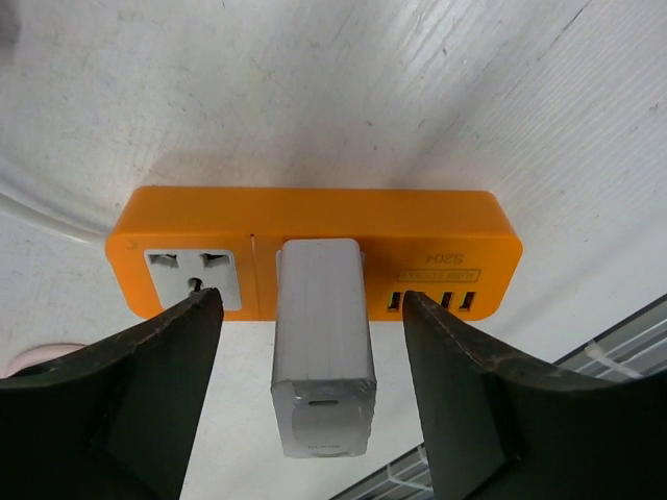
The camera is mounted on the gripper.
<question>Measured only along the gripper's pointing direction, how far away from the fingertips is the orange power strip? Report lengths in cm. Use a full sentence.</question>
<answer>Measured along the approach axis, the fingertips are short of the orange power strip by 1.8 cm.</answer>
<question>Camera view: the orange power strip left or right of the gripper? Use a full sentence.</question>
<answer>Horizontally, the orange power strip is offset from the gripper to the right.</answer>
